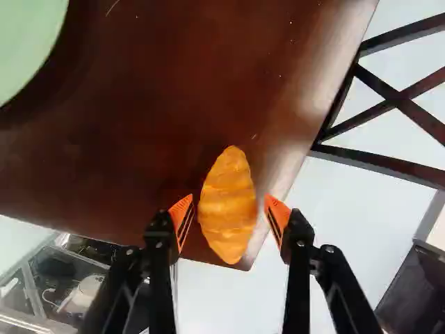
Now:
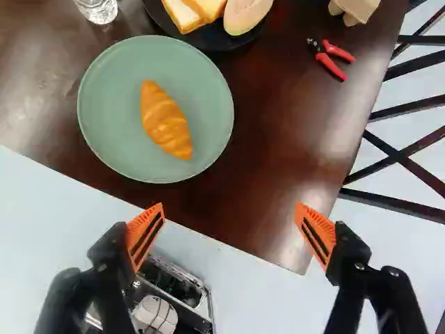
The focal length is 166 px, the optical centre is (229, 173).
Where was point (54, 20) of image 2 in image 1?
out of view
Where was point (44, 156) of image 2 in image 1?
out of view
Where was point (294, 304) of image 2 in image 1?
[265, 262]
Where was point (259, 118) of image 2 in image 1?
out of view
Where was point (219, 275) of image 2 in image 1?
hidden
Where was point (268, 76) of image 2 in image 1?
out of view
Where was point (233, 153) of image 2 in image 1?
[93, 63]
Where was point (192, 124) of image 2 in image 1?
out of view
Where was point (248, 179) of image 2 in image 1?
[135, 121]
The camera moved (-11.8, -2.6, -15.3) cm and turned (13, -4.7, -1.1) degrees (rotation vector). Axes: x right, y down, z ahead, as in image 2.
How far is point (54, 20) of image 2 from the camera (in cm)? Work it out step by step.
Same point in image 1: out of view, so can't triangulate
Estimated depth ≈ 26.5 cm
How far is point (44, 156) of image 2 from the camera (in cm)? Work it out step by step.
Same point in image 1: out of view, so can't triangulate
Estimated depth ≈ 26.5 cm
